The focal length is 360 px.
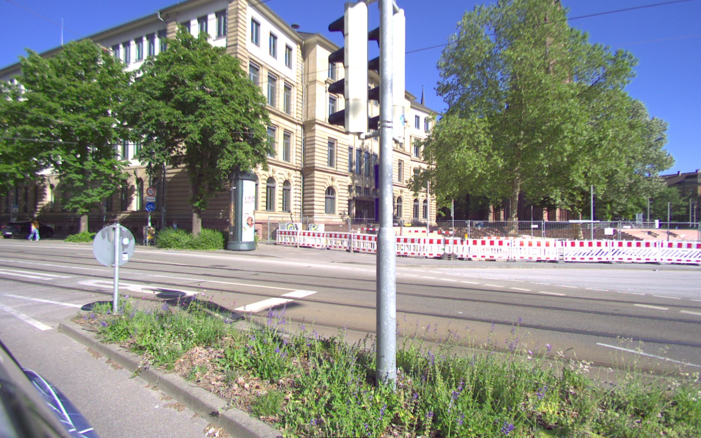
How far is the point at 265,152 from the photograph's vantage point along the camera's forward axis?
2282 cm

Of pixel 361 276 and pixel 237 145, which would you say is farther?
pixel 237 145

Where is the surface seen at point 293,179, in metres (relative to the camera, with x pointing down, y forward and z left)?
(-3.61, 35.28, 5.00)

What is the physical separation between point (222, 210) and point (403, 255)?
15779mm

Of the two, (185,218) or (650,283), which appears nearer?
(650,283)

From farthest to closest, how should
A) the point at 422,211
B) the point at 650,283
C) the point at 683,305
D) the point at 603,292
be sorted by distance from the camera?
the point at 422,211 → the point at 650,283 → the point at 603,292 → the point at 683,305

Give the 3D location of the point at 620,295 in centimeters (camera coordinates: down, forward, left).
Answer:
(174, 837, -634)

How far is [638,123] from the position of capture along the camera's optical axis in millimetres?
29621

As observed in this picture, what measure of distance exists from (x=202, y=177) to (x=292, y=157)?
13906mm

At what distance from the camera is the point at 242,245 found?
20.7 m

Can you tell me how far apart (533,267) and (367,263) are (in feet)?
22.3

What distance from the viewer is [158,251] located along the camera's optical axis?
2198 centimetres

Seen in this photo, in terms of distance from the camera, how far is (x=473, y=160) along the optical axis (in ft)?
89.7

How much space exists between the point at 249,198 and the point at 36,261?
981 cm

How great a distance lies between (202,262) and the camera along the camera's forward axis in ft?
49.3

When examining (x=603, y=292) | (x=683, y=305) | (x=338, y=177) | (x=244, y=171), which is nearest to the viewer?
(x=683, y=305)

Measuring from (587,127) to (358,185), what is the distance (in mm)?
22822

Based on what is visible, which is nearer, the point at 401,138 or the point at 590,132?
the point at 401,138

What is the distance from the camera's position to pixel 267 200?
1275 inches

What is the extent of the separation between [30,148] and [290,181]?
19303 mm

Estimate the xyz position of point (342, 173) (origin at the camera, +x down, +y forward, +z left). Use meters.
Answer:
(-4.60, 38.46, 0.27)

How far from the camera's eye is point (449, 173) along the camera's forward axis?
95.2ft

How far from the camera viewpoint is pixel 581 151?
26447mm
